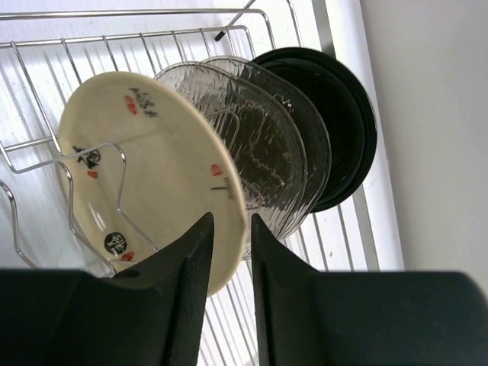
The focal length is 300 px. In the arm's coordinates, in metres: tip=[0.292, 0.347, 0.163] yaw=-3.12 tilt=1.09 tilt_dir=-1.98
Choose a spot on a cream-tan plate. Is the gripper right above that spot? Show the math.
Cream-tan plate: at (181, 177)
Spot straight below the gripper: (231, 220)
Error right in the picture: about -0.015 m
Error up in the picture: about 0.022 m
Picture right, in the arm's axes = (cos(yaw), sin(yaw)) = (cos(-3.12), sin(-3.12)) = (-1.000, -0.022)
Picture up, in the arm's axes = (-sin(yaw), cos(yaw)) = (0.022, -1.000)
Move = error right * picture right + error up * picture up = -0.015 * (-1.000, -0.022) + 0.022 * (0.022, -1.000) = (0.015, -0.022) m
New position = tip + move = (0.292, 0.347) + (0.015, -0.022) = (0.307, 0.325) m
Length of the move = sqrt(0.015^2 + (-0.022)^2) = 0.027 m
Lined up (within 0.02 m)? 0.027 >= 0.02, so no
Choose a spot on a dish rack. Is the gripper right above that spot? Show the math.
Dish rack: at (33, 104)
Spot straight below the gripper: (231, 220)
Error right in the picture: about -0.076 m
Error up in the picture: about 0.080 m
Picture right, in the arm's axes = (cos(yaw), sin(yaw)) = (cos(-3.12), sin(-3.12)) = (-1.000, -0.022)
Picture up, in the arm's axes = (-sin(yaw), cos(yaw)) = (0.022, -1.000)
Move = error right * picture right + error up * picture up = -0.076 * (-1.000, -0.022) + 0.080 * (0.022, -1.000) = (0.078, -0.078) m
New position = tip + move = (0.292, 0.347) + (0.078, -0.078) = (0.370, 0.269) m
Length of the move = sqrt(0.078^2 + (-0.078)^2) = 0.110 m
Lined up (within 0.02 m)? 0.110 >= 0.02, so no
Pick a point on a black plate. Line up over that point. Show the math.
Black plate: at (332, 88)
Spot straight below the gripper: (231, 220)
Error right in the picture: about 0.113 m
Error up in the picture: about 0.102 m
Picture right, in the arm's axes = (cos(yaw), sin(yaw)) = (cos(-3.12), sin(-3.12)) = (-1.000, -0.022)
Picture up, in the arm's axes = (-sin(yaw), cos(yaw)) = (0.022, -1.000)
Move = error right * picture right + error up * picture up = 0.113 * (-1.000, -0.022) + 0.102 * (0.022, -1.000) = (-0.111, -0.104) m
New position = tip + move = (0.292, 0.347) + (-0.111, -0.104) = (0.181, 0.243) m
Length of the move = sqrt((-0.111)^2 + (-0.104)^2) = 0.152 m
Lined up before the move (within 0.02 m)? 0.152 >= 0.02, so no
